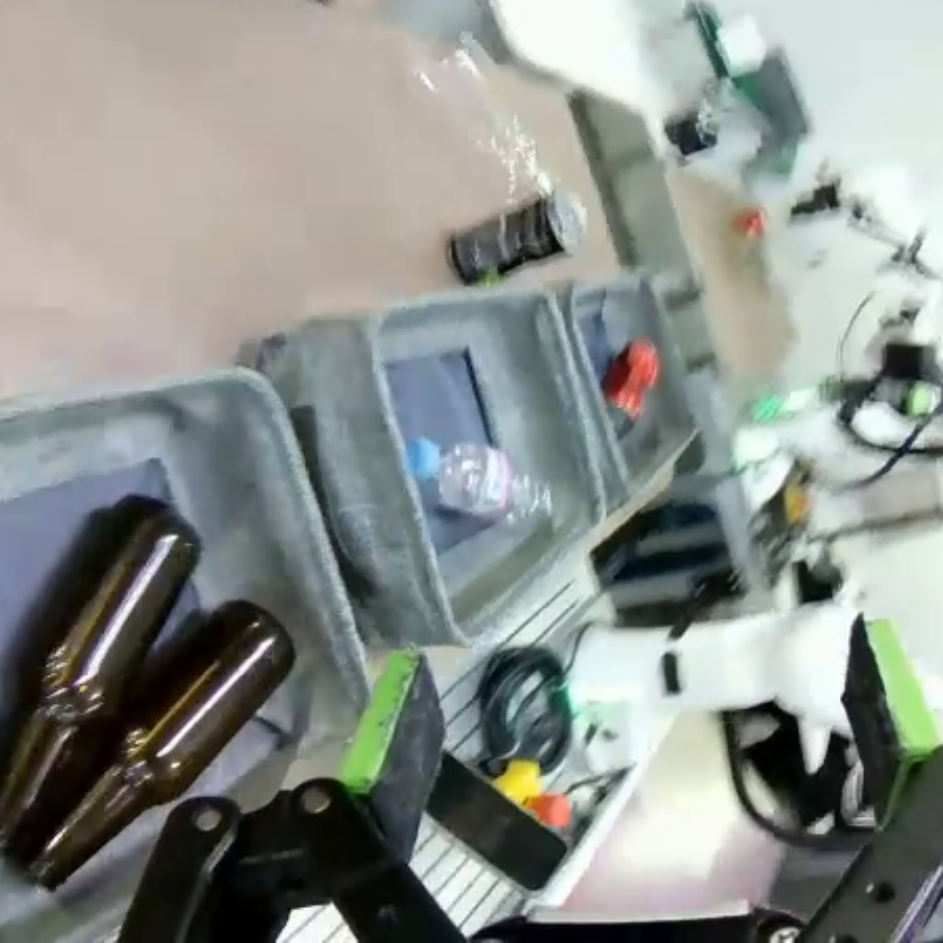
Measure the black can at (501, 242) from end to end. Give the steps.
Actual span: about 13.3 cm
Edge pixels: (451, 261), (584, 212)
Span in pixels = sqrt((584 - 451)^2 + (261 - 212)^2) = 142 px
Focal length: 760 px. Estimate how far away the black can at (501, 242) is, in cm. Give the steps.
Depth = focal length * actual span / span in pixels = 760 * 13.3 / 142 = 71.2 cm
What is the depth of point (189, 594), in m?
0.401
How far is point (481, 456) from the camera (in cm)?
59.2
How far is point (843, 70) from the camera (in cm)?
266.0
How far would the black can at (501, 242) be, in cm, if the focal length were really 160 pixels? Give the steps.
Depth = focal length * actual span / span in pixels = 160 * 13.3 / 142 = 15.0 cm
